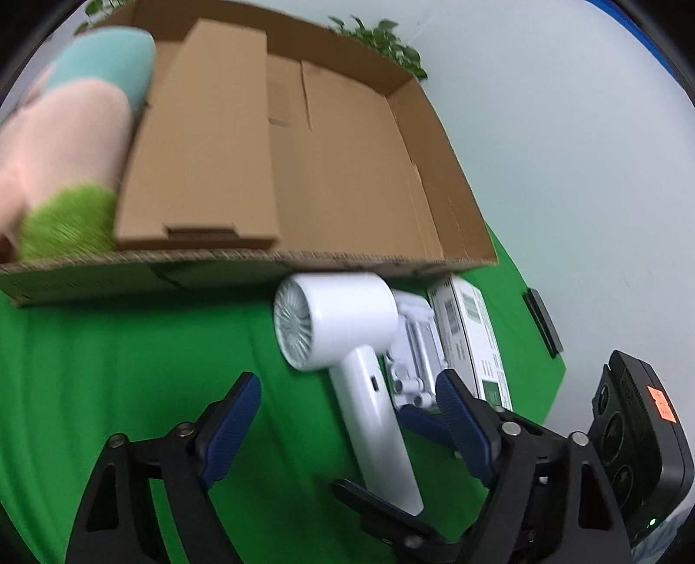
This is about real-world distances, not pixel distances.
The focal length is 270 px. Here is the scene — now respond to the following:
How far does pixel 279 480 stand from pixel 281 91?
0.385 m

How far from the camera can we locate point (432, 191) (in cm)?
34.1

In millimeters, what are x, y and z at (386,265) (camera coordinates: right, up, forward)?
(30, 27, 200)

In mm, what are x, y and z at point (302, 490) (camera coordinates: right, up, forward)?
(-28, -116, 133)

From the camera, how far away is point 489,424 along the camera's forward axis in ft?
0.224

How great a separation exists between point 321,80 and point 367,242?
10.73 inches

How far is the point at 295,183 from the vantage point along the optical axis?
22.6 centimetres

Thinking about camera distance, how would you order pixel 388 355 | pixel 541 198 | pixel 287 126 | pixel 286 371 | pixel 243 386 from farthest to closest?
pixel 541 198, pixel 287 126, pixel 388 355, pixel 286 371, pixel 243 386

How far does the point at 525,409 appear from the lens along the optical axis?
0.321 metres

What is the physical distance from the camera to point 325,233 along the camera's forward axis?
0.764ft

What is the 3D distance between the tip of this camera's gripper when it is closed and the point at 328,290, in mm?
49

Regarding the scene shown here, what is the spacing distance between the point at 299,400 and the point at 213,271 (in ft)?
0.314

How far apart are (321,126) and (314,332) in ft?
0.839

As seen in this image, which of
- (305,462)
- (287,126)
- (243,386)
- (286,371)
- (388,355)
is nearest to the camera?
(243,386)

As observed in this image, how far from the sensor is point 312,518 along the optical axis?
125 millimetres

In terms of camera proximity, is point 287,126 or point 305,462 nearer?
point 305,462

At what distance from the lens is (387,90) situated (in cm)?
36.4

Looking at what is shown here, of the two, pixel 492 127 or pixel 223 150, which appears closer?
pixel 223 150

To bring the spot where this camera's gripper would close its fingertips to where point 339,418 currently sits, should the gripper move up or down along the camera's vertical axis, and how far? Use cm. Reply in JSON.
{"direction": "down", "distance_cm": 4.5}

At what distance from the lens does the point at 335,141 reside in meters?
0.273

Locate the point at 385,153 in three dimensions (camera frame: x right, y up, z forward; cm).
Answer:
(5.3, 20.4, 32.6)

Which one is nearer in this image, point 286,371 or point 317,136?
point 286,371

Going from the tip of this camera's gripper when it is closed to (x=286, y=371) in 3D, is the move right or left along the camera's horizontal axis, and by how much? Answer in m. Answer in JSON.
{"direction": "left", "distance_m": 0.040}

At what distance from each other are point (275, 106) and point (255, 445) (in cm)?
32.1

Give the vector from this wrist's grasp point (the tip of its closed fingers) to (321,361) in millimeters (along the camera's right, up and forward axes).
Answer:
(-15, -1, 25)

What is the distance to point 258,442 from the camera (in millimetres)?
136

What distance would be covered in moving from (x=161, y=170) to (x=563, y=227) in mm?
794
